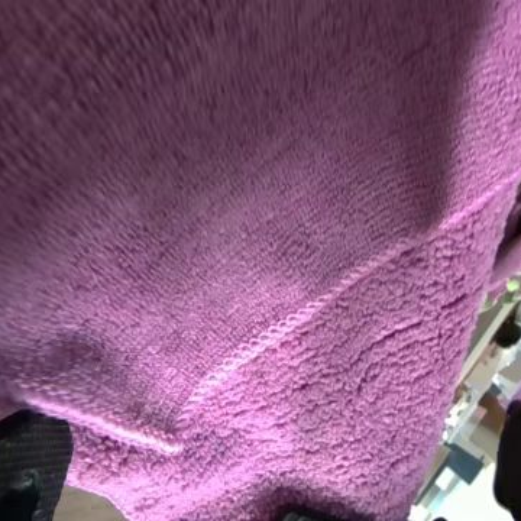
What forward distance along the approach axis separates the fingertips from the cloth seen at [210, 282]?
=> I'd say 23 millimetres.
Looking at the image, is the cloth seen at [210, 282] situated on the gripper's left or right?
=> Left!
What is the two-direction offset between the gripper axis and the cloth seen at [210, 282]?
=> You'd move 15 millimetres left and 21 millimetres up.
